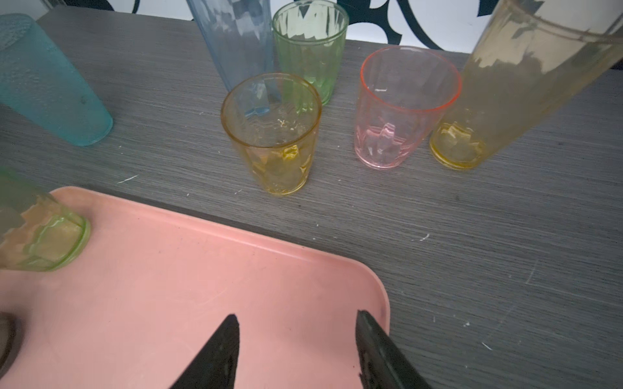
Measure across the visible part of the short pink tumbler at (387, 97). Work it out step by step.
Real size ≈ 8.0 cm
Edge pixels: (360, 76), (431, 131)
Size in the image = √((431 − 360)² + (131 − 76)²) = 90 px
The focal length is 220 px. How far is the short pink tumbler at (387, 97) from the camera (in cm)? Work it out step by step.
Distance = focal length × real size ÷ size in the image = 220 × 8.0 ÷ 90 = 19.6 cm
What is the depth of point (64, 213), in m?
0.210
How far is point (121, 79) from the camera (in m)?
0.357
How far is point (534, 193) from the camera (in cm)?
23.3
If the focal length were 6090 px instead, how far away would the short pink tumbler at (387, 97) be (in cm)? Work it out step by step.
Distance = focal length × real size ÷ size in the image = 6090 × 8.0 ÷ 90 = 541.3 cm
